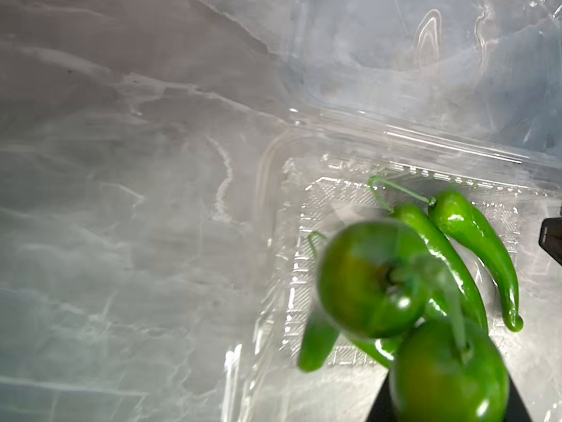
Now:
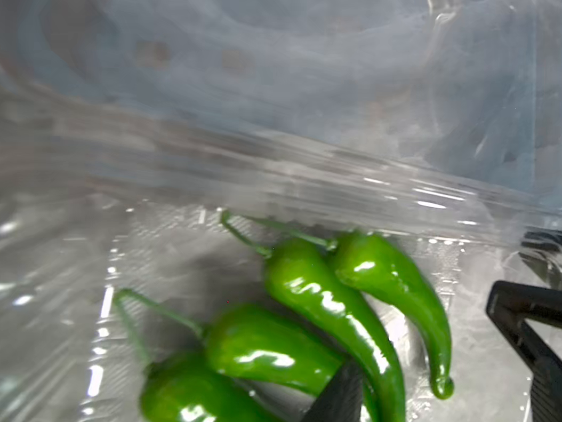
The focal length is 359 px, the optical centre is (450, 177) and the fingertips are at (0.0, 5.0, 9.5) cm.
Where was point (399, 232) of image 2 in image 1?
[473, 199]
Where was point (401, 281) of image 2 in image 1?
[478, 228]
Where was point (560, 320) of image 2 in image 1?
out of view
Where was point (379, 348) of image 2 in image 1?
[467, 280]
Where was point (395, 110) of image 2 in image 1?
[463, 114]
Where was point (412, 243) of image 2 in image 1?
[484, 207]
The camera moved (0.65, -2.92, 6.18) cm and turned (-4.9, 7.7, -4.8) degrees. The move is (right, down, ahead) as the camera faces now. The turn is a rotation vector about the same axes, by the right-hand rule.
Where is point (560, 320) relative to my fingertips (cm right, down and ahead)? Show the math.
Match in image 1: out of view, so can't triangulate
Estimated depth ~ 13.1 cm
Right of the camera ~ 4.0 cm
Down from the camera ~ 4.9 cm
Offset = (right, down, depth) - fingertips = (4.0, 4.9, 13.1) - (0.0, 5.0, 9.5) = (4.0, -0.1, 3.6) cm
Between the fingers? no
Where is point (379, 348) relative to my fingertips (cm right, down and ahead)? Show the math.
Match in image 1: (467, 280)
Lens distortion: small
With the camera's turn undone = (467, 280) rotated by (4.9, -7.7, 4.8) degrees = (412, 247)
Disparity in y = 247 - 348 = -101 px
Pixels from centre = 247 - 177 = 70 px
Depth = (focal length * move down - pixels from centre * move ahead) / disparity = (359 * (-2.92) - 70 * 6.18) / (-101) = (-1048.28 - 432.6) / (-101) = -1480.88 / (-101) = 14.7 cm
Right of the camera ~ -2.9 cm
Down from the camera ~ 6.6 cm
Offset = (right, down, depth) - fingertips = (-2.9, 6.6, 14.7) - (0.0, 5.0, 9.5) = (-2.9, 1.6, 5.2) cm
Between the fingers? no
